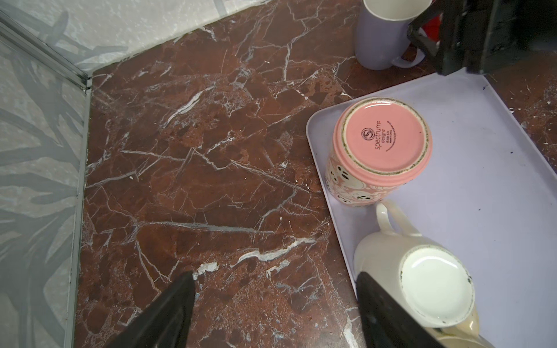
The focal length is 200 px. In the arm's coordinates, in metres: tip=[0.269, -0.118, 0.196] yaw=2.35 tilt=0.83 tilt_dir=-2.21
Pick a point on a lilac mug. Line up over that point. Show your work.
Lilac mug: at (379, 39)
Spot straight below the gripper: (297, 263)
Error right in the image ≈ 0.134 m
Error up in the image ≈ 0.282 m
Image right, in the arm's axes = (cos(yaw), sin(yaw)) = (cos(2.35), sin(2.35)) = (-0.703, 0.711)
Image up, in the arm's axes = (-sin(yaw), cos(yaw)) = (-0.711, -0.703)
Move = error right × image right + error up × image up = 0.134 × (-0.703, 0.711) + 0.282 × (-0.711, -0.703) = (-0.295, -0.103) m
Goal = tip + move = (0.269, -0.118) + (-0.295, -0.103) = (-0.026, -0.221) m
Length of the move = √((-0.295)² + (-0.103)²) = 0.312 m
Lined up before the move (within 0.02 m)? 0.312 ≥ 0.02, so no
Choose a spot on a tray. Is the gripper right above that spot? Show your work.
Tray: at (482, 151)
Spot straight below the gripper: (297, 263)
Error right in the image ≈ 0.260 m
Error up in the image ≈ 0.134 m
Image right, in the arm's axes = (cos(yaw), sin(yaw)) = (cos(2.35), sin(2.35)) = (-0.703, 0.711)
Image up, in the arm's axes = (-sin(yaw), cos(yaw)) = (-0.711, -0.703)
Move = error right × image right + error up × image up = 0.260 × (-0.703, 0.711) + 0.134 × (-0.711, -0.703) = (-0.278, 0.091) m
Goal = tip + move = (0.269, -0.118) + (-0.278, 0.091) = (-0.009, -0.027) m
Length of the move = √((-0.278)² + 0.091²) = 0.293 m
Lined up (within 0.02 m)? 0.293 ≥ 0.02, so no
